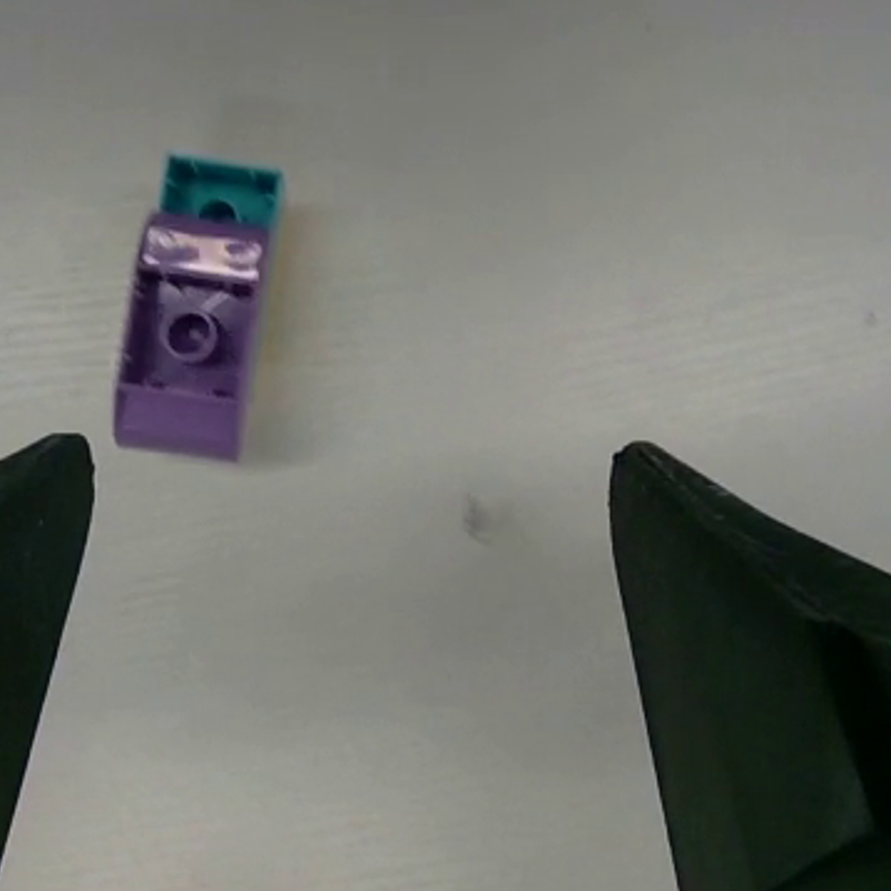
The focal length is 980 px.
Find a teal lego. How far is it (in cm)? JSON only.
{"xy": [207, 190], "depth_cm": 26.6}
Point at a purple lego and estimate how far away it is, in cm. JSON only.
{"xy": [185, 372], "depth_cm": 24.4}
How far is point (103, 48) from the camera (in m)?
0.303
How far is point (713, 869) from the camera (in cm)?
10.3
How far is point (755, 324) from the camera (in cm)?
31.0
